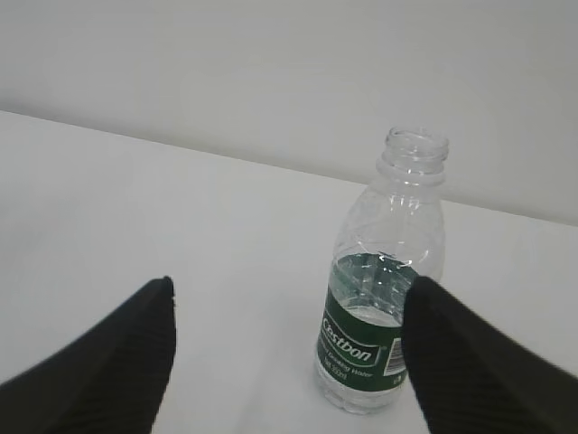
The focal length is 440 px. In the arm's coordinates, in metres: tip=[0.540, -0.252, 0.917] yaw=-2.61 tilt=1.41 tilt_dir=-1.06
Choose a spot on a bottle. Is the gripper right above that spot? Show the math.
Bottle: at (385, 299)
Going straight down, the gripper lands: below the image
Offset right in the image ≈ 0.059 m
Offset up in the image ≈ 0.069 m
Image right, in the arm's axes = (cos(yaw), sin(yaw)) = (cos(-2.61), sin(-2.61)) = (-0.862, -0.507)
Image up, in the arm's axes = (-sin(yaw), cos(yaw)) = (0.507, -0.862)
Move = offset right * image right + offset up * image up = 0.059 * (-0.862, -0.507) + 0.069 * (0.507, -0.862) = (-0.016, -0.089) m
Goal = tip + move = (0.540, -0.252) + (-0.016, -0.089) = (0.524, -0.341) m
Distance to move = sqrt((-0.016)^2 + (-0.089)^2) = 0.090 m
Lined up (within 0.02 m)? 0.090 >= 0.02, so no
